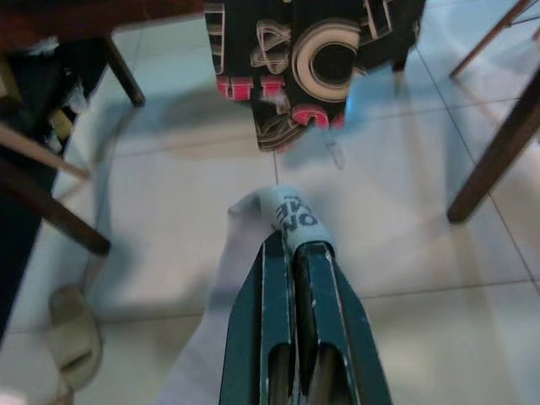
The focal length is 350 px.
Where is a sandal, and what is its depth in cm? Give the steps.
Location: (72, 337)
Edge pixels: (64, 287), (84, 387)
Size in the image = sqrt((84 - 64)^2 + (387 - 287)^2) = 102 px
Physical size: about 25.6 cm
Depth = focal length * physical size / size in the image = 350 * 25.6 / 102 = 87.8 cm
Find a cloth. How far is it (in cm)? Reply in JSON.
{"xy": [289, 218], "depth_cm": 9.6}
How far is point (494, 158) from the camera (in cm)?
67.1
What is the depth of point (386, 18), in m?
0.412
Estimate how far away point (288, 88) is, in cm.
46.8
